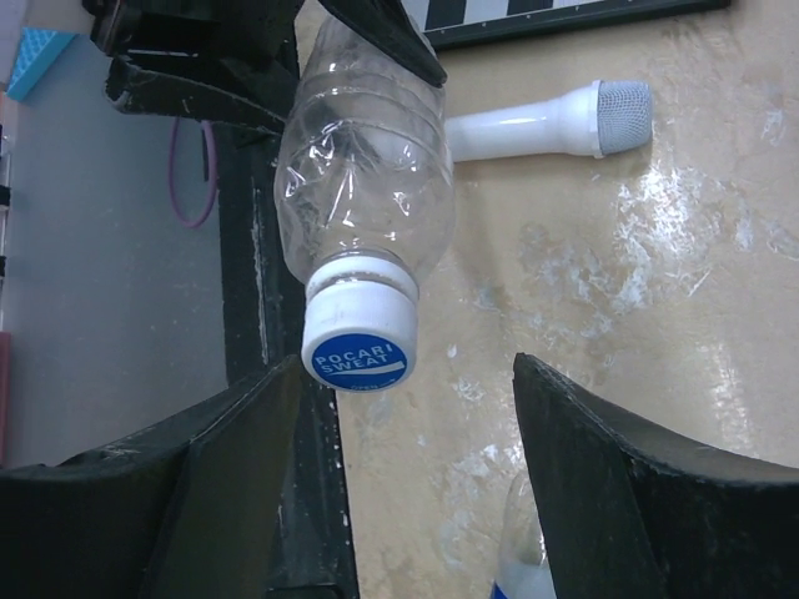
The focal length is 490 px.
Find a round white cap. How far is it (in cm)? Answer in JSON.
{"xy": [362, 323], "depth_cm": 11.6}
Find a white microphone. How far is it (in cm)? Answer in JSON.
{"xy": [601, 119], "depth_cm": 30.5}
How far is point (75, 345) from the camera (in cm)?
56.7
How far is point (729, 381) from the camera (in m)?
0.289
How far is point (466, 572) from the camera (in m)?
0.337
